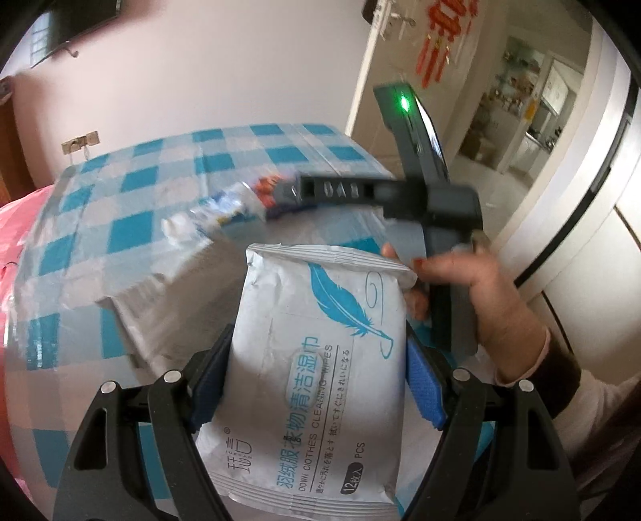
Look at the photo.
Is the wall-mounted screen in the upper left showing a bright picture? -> No, the screen is dark.
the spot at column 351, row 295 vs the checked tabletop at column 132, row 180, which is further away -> the checked tabletop at column 132, row 180
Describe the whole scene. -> A black gripper holds a white packet with a blue feather design over a table covered in a blue and white checked cloth. Behind it, a person's hand grips a second black device with a green light, and more packaging lies on the table. In the background are a pale wall, a dark screen, a door with red hanging decorations and a doorway into another room with shelves.
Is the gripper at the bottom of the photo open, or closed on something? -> Closed around a white packet
